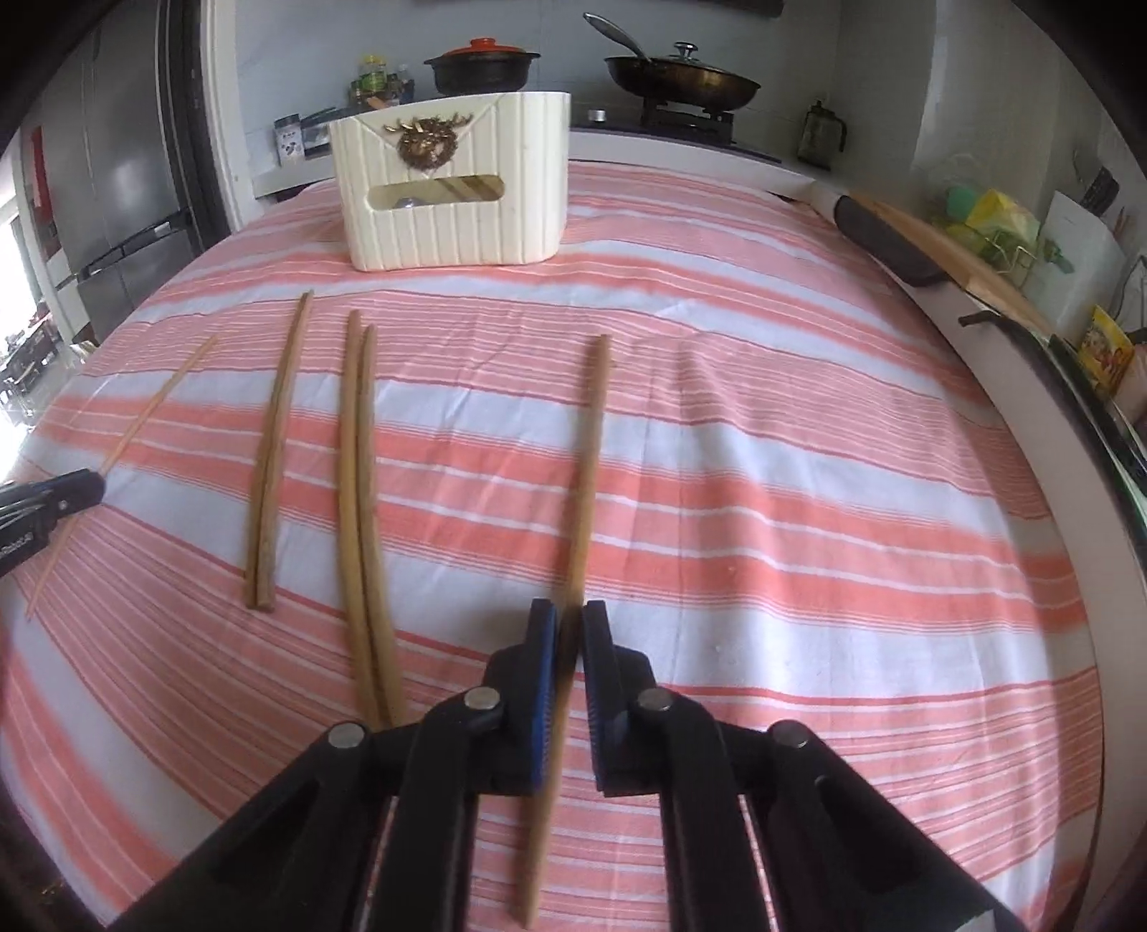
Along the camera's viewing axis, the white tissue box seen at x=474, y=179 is 23 centimetres out.
